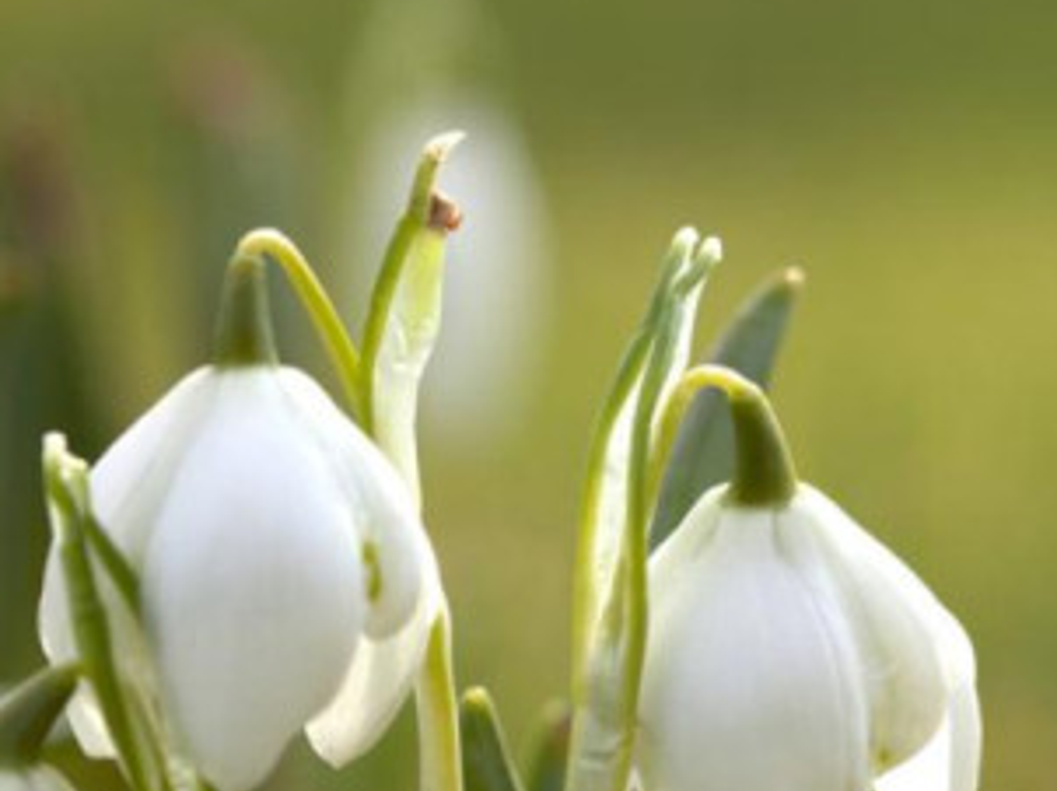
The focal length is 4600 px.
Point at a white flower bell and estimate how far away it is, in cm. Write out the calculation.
Pixel: (257, 561)
Edge pixels: (236, 274), (264, 778)
Size in the image = √((264 - 236)² + (778 - 274)²) = 505 px
Real size ≈ 2.6 cm
Distance = focal length × real size / size in the image = 4600 × 2.6 / 505 = 23.7 cm
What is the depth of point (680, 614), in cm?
24.4
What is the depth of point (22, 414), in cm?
36.7
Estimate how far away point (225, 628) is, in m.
0.232
